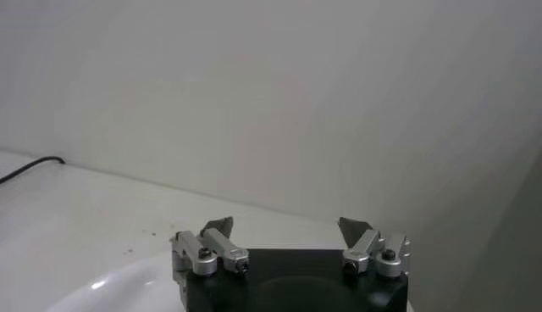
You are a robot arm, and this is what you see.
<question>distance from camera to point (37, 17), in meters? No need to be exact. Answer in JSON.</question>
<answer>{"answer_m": 0.49}</answer>
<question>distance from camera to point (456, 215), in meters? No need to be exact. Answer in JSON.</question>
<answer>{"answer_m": 0.49}</answer>
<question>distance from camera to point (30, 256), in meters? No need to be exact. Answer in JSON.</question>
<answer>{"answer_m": 0.31}</answer>
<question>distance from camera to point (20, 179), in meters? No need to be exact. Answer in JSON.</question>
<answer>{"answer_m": 0.47}</answer>
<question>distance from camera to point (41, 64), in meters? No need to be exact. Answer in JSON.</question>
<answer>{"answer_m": 0.51}</answer>
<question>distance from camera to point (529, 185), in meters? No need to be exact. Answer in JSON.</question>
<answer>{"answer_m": 0.46}</answer>
